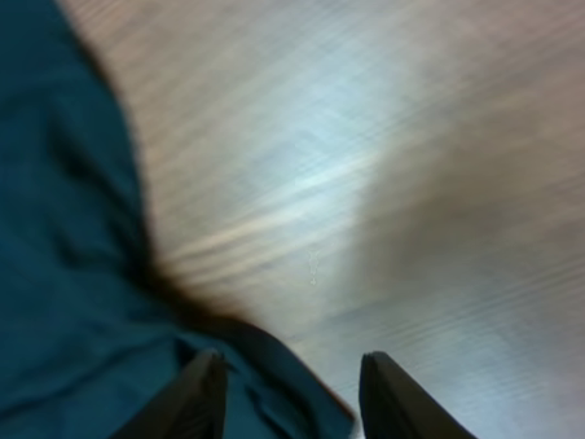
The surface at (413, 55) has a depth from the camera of 19.6 cm.
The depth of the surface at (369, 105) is 20.4 cm.
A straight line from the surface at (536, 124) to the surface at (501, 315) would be 9.4 cm long.
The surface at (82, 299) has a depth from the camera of 25.9 cm.
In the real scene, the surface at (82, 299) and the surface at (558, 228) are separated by 26.7 cm, point to point.
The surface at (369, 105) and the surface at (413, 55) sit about 3.0 cm from each other.
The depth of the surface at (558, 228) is 19.8 cm.
